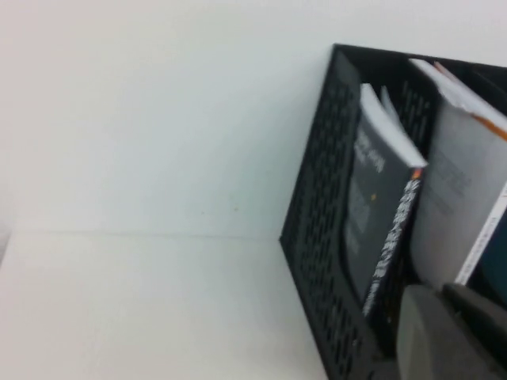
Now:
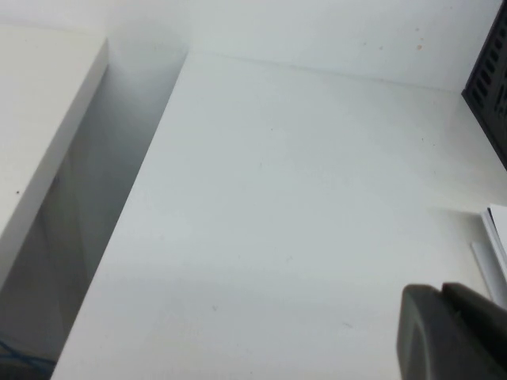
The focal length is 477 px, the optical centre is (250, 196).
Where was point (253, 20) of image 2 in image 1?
[76, 201]
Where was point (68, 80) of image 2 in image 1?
out of view
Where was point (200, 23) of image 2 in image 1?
[21, 207]
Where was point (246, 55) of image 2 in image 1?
[75, 228]
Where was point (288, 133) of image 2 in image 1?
[114, 328]
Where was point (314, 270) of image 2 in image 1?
out of view
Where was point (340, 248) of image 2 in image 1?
out of view
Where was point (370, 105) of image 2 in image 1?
[195, 272]
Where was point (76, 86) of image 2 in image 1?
out of view
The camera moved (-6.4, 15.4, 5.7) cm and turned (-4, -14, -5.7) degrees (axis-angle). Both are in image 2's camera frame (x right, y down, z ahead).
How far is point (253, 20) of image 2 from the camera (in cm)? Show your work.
Match in image 1: (76, 201)
Lens distortion: small
With the camera's turn undone = (76, 201) rotated by (4, 14, 5.7) degrees = (201, 157)
Parallax in y = 157 - 20 = 137 px
Pixels from centre = 157 - 196 = -39 px
Depth = (focal length · move down - pixels from centre · move ahead) / parallax = (477 · 15.4 - (-39) · 5.7) / 137 = (7345.8 - (-222.3)) / 137 = 7568.1 / 137 = 55.2 cm
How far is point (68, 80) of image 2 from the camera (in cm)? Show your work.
Match in image 1: out of view, so can't triangulate
Depth by eye ≈ 49.3 cm
